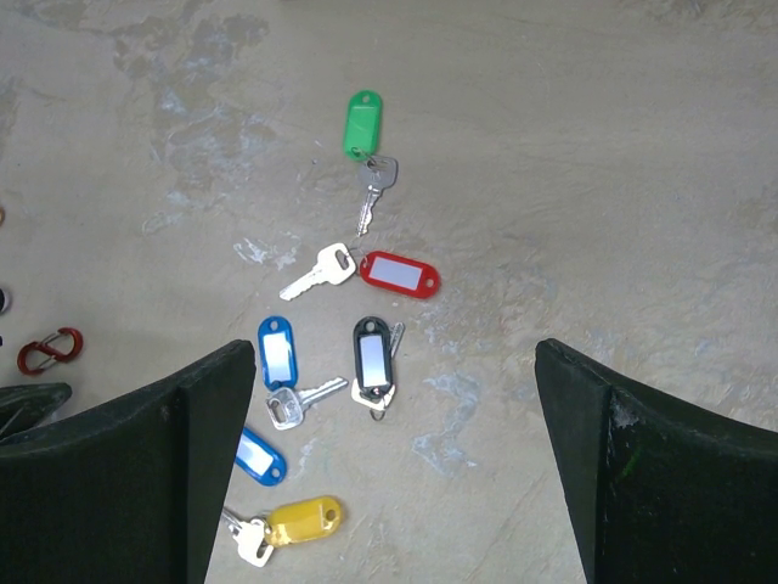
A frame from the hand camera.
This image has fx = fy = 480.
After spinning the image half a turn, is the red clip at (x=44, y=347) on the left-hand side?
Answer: No
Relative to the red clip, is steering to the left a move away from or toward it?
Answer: Toward
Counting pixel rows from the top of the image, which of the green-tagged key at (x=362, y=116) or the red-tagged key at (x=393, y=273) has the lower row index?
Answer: The green-tagged key
